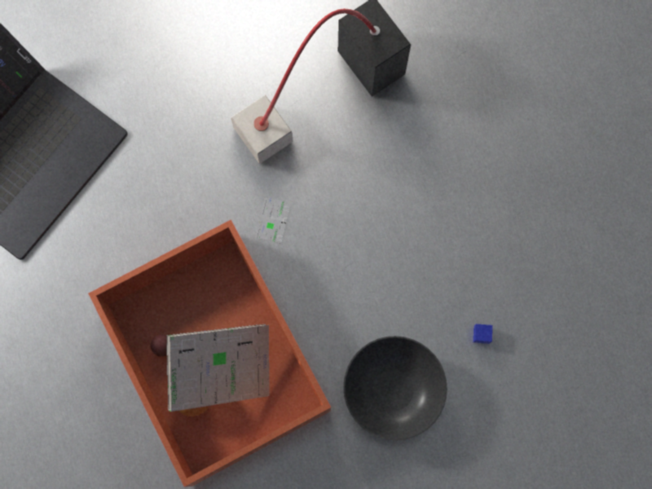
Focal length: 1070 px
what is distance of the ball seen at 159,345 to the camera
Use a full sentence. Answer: The ball seen at 159,345 appears at a camera distance of 204 centimeters.
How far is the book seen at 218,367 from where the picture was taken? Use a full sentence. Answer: The book seen at 218,367 appears at a camera distance of 199 centimeters.
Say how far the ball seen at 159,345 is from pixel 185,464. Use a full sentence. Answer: The real-world distance between the ball seen at 159,345 and pixel 185,464 is approximately 23 centimeters.
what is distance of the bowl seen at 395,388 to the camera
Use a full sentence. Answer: Seen from the camera, the bowl seen at 395,388 lies at a depth of 207 centimeters.
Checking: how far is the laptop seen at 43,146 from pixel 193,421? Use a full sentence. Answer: The distance of the laptop seen at 43,146 from pixel 193,421 is about 64 centimeters.
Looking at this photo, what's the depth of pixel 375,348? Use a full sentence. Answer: The distance from the camera to pixel 375,348 is 205 centimeters.
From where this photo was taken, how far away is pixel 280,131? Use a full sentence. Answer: In this image, the depth of pixel 280,131 is roughly 211 centimeters.
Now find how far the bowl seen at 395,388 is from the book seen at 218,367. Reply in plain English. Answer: Straight-line distance, the book seen at 218,367 to the bowl seen at 395,388: 35 centimeters.
